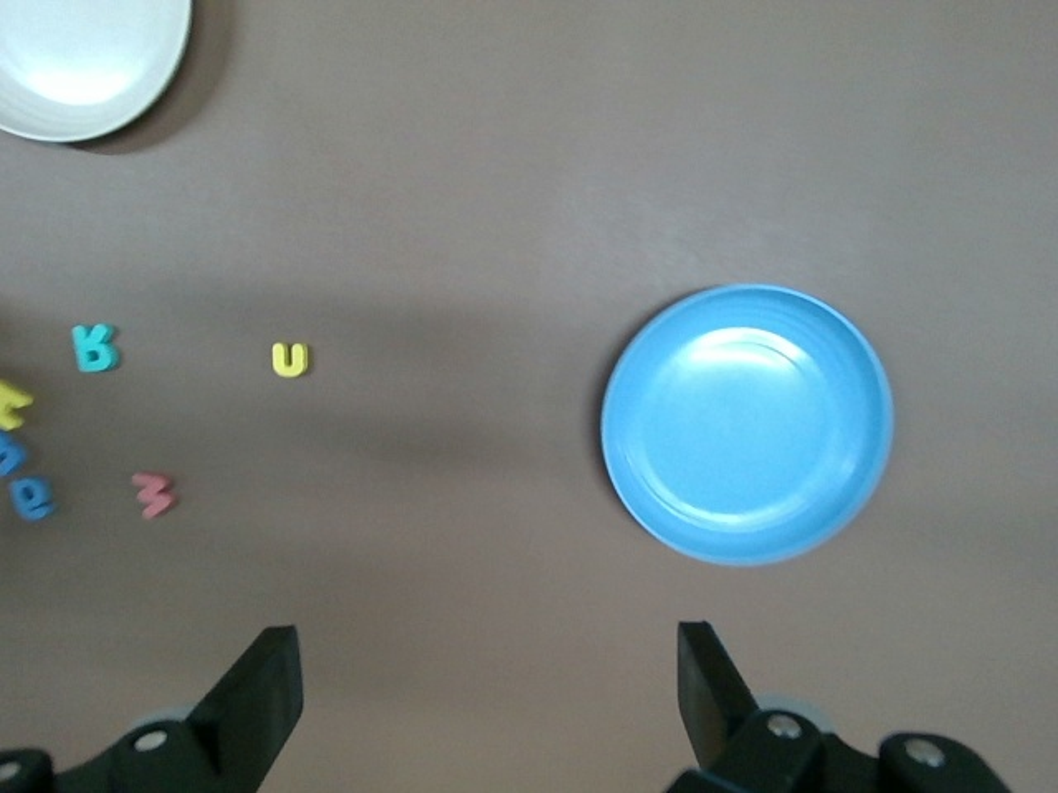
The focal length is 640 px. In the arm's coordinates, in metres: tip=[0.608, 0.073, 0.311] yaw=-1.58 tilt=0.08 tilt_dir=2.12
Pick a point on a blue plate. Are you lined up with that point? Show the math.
Blue plate: at (748, 405)
Going straight down, the gripper lands at: (542, 413)
Error right in the image ≈ 0.148 m
Error up in the image ≈ 0.006 m
Image right, in the arm's axes = (cos(yaw), sin(yaw)) = (cos(-1.58), sin(-1.58)) = (-0.009, -1.000)
Image up, in the arm's axes = (-sin(yaw), cos(yaw)) = (1.000, -0.009)
Move = error right × image right + error up × image up = 0.148 × (-0.009, -1.000) + 0.006 × (1.000, -0.009) = (0.005, -0.148) m
Goal = tip + move = (0.608, 0.073) + (0.005, -0.148) = (0.613, -0.075) m
Length of the move = √(0.005² + (-0.148)²) = 0.148 m
Lined up (within 0.02 m)? 0.148 ≥ 0.02, so no
